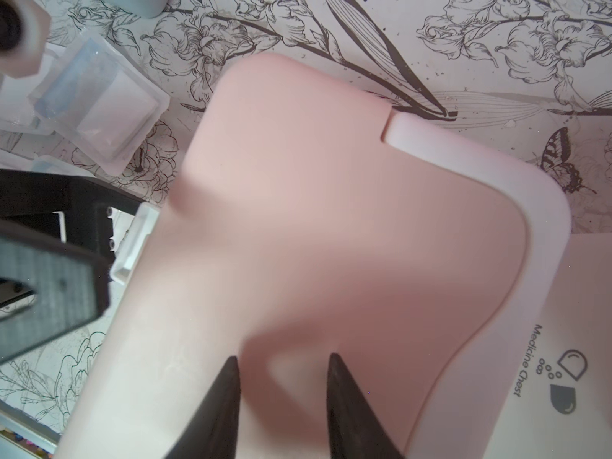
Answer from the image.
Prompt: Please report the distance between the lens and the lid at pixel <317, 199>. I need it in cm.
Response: It's 10.2cm away.

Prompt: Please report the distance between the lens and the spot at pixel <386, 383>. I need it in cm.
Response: It's 9.9cm away.

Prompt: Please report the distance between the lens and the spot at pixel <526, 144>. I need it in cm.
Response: It's 27.1cm away.

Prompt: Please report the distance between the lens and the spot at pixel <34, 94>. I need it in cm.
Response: It's 21.8cm away.

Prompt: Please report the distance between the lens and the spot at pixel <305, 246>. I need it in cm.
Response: It's 10.1cm away.

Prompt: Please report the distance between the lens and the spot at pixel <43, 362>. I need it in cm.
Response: It's 23.7cm away.

